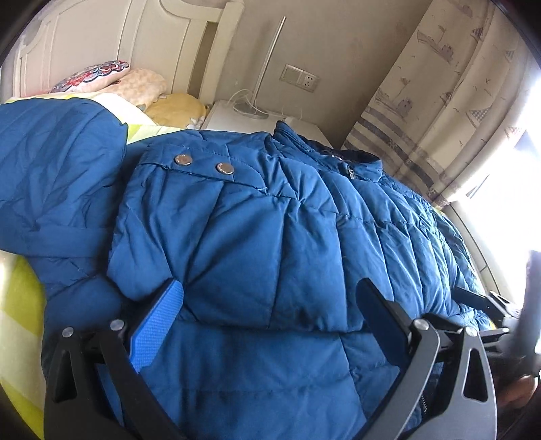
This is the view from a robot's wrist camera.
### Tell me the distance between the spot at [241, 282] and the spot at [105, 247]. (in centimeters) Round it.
8

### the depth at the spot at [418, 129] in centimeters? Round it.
57

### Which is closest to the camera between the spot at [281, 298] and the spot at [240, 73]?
spot at [281, 298]

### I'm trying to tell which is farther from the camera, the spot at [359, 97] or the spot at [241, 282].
spot at [359, 97]

